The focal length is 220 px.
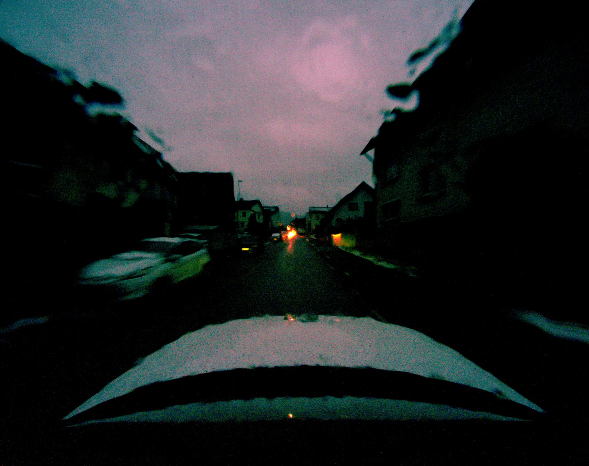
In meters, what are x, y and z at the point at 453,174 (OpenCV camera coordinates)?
(5.85, -2.13, 8.31)

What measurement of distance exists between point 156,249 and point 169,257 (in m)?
0.37

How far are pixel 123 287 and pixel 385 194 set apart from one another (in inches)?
544

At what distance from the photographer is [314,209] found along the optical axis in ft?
227

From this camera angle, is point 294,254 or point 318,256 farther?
point 294,254

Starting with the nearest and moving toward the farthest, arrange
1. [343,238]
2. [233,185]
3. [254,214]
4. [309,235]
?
[343,238] → [233,185] → [254,214] → [309,235]

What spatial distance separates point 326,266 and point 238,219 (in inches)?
1695

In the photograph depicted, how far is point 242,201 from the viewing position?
53.2 m

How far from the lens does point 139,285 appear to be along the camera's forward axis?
4694 millimetres

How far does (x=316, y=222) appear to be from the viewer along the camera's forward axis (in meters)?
68.7

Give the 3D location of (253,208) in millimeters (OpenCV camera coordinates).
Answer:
(-10434, -5185, 50593)

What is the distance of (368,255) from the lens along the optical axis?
1191 cm

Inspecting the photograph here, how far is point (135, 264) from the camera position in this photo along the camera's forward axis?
486cm

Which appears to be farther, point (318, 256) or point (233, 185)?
point (233, 185)

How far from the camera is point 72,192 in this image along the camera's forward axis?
38.7ft

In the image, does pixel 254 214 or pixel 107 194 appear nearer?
pixel 107 194

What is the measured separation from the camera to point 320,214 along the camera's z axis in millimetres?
68973

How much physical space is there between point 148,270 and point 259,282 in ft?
9.86

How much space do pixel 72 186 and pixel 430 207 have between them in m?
18.0

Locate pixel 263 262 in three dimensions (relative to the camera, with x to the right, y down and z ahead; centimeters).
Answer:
(-186, 158, 1172)

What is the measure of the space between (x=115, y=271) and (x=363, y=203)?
127 ft

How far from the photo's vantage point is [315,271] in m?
8.63

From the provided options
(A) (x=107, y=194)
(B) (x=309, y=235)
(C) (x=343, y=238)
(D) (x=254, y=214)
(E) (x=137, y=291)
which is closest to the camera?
(E) (x=137, y=291)
